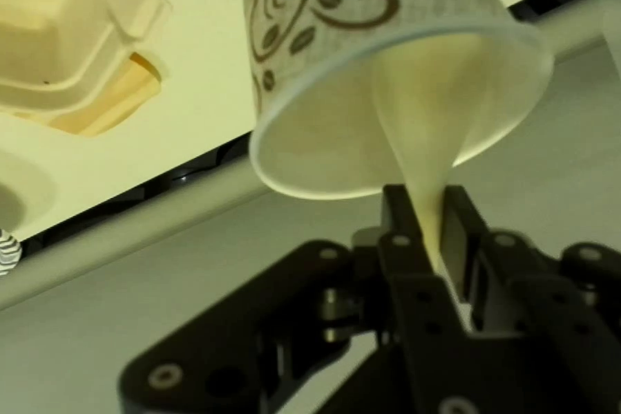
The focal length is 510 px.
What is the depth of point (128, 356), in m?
0.44
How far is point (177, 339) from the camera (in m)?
0.09
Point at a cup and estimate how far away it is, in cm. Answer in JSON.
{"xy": [373, 5], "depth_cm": 12.2}
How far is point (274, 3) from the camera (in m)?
0.14
